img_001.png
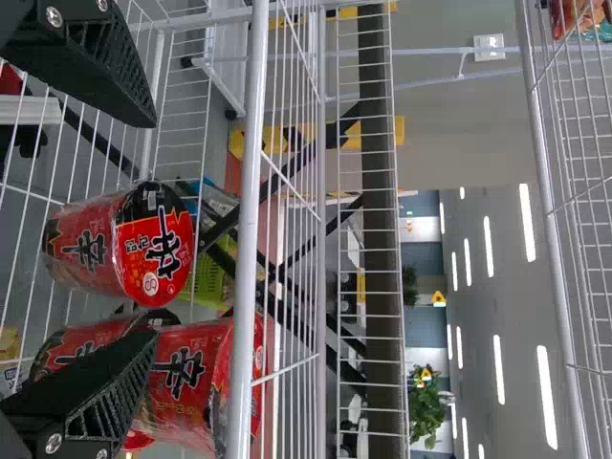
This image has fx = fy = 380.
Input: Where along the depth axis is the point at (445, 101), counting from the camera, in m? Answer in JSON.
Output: {"value_m": 1.6}
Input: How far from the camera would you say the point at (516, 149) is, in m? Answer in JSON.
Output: {"value_m": 1.7}
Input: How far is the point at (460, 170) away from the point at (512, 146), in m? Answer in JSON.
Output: {"value_m": 0.3}
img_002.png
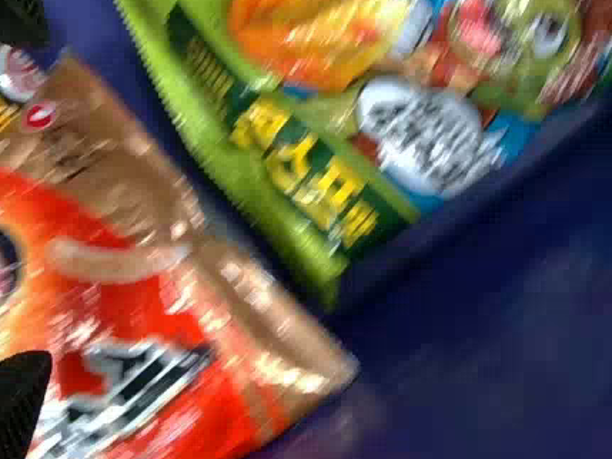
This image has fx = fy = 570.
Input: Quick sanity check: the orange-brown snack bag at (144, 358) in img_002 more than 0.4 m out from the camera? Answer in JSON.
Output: {"value": false}
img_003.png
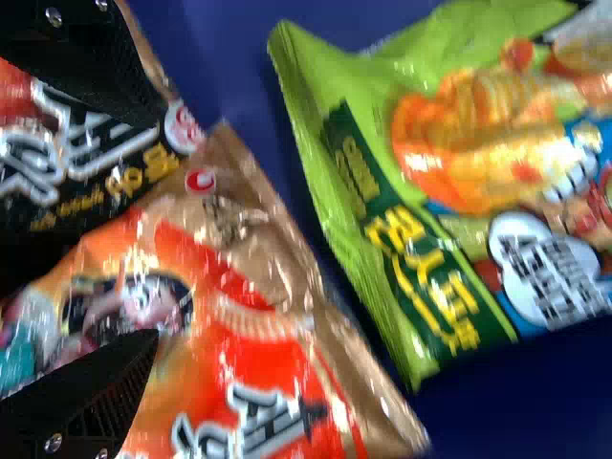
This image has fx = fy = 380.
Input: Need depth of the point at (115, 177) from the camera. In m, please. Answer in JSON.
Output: {"value_m": 0.2}
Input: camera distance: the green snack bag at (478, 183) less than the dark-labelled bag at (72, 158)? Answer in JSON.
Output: {"value": true}
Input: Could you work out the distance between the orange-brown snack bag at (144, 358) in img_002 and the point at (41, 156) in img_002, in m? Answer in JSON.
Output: {"value_m": 0.1}
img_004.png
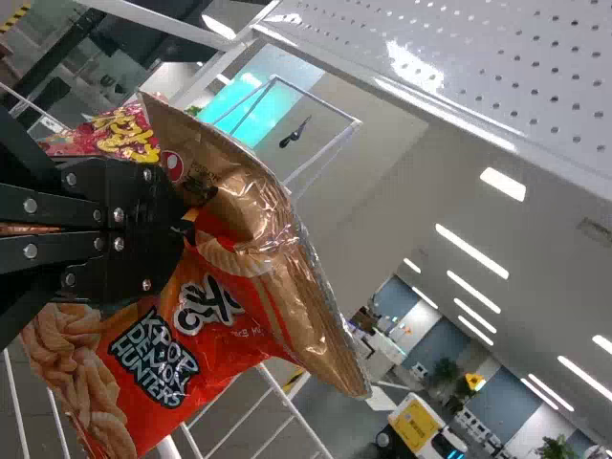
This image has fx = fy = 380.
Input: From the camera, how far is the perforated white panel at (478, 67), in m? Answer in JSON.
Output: {"value_m": 0.3}
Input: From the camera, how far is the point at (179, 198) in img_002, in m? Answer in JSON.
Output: {"value_m": 0.2}
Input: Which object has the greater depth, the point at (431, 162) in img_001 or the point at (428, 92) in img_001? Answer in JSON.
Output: {"value": "point at (431, 162) in img_001"}
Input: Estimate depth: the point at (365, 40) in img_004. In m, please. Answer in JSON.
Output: {"value_m": 0.4}
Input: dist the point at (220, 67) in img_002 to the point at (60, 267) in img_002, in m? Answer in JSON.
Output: {"value_m": 0.1}
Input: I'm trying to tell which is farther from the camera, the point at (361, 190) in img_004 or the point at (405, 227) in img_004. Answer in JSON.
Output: {"value": "point at (405, 227) in img_004"}
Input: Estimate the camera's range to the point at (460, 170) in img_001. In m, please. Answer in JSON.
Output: {"value_m": 1.9}
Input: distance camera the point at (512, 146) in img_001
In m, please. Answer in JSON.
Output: {"value_m": 1.7}
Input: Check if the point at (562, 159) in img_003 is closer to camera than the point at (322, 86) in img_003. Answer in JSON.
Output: {"value": true}
